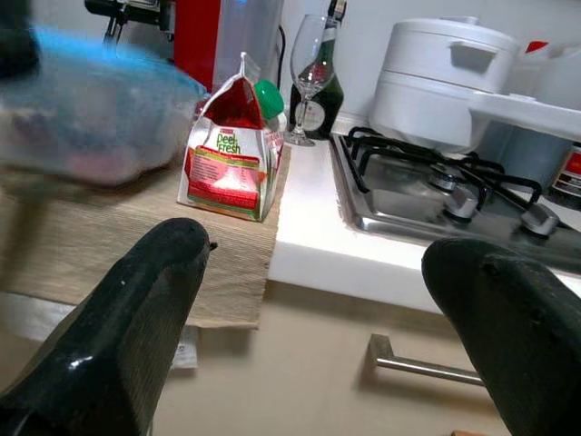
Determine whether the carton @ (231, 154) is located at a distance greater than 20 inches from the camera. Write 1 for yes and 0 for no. 0
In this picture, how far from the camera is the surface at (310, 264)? 27 centimetres.
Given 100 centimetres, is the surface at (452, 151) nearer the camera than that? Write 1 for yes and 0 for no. 1
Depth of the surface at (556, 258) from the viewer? 31 centimetres.
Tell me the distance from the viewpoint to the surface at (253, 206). 26 centimetres.
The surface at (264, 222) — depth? 27 centimetres.
